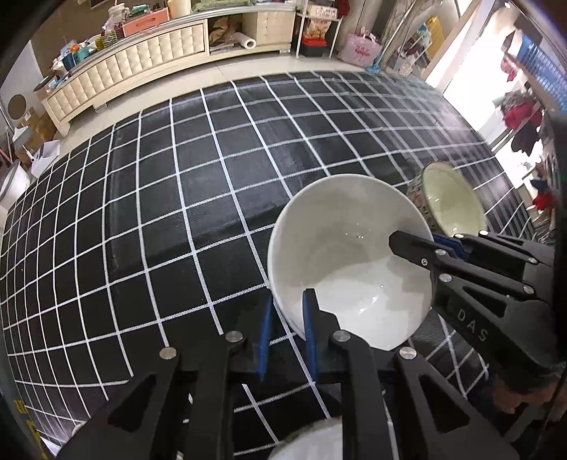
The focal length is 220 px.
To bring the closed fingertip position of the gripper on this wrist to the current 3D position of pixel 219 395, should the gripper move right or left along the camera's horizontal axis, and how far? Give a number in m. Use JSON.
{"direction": "left", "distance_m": 0.019}

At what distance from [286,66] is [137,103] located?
946 mm

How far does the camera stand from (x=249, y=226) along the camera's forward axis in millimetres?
193

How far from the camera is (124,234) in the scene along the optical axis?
17.4cm

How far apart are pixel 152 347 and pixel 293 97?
35.2cm

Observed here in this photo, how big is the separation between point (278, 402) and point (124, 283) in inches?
6.79

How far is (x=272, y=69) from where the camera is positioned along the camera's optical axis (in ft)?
3.432

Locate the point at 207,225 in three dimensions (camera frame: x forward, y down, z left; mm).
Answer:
(188, -10, 71)

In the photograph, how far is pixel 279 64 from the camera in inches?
42.55

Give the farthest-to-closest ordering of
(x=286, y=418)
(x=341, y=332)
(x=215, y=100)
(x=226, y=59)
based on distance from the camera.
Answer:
1. (x=226, y=59)
2. (x=215, y=100)
3. (x=286, y=418)
4. (x=341, y=332)

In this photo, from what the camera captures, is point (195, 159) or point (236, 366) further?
point (195, 159)

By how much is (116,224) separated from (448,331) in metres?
0.376

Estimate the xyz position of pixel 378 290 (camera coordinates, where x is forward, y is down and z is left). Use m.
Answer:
(0.153, 0.041, -0.071)

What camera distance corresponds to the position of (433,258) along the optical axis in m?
0.105

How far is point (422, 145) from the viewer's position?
27.6 cm

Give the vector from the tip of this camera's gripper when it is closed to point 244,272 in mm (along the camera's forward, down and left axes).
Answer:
(46, -5, 35)

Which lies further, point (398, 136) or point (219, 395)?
point (398, 136)

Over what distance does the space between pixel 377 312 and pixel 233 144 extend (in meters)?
0.222

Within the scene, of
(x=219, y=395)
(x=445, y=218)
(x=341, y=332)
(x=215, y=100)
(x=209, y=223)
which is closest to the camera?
(x=219, y=395)

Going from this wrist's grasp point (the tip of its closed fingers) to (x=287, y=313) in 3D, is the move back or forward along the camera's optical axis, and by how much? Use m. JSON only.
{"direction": "back", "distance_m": 0.030}

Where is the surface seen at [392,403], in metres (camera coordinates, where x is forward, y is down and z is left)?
(0.052, 0.058, -0.037)

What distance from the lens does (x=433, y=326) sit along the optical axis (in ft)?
0.573

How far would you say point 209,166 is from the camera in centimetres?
21.2

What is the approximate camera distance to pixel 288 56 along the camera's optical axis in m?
1.151

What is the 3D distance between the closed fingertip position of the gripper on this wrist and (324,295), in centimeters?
3.8

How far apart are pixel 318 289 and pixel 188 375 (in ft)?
0.367

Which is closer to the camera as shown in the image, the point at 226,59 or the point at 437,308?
the point at 437,308
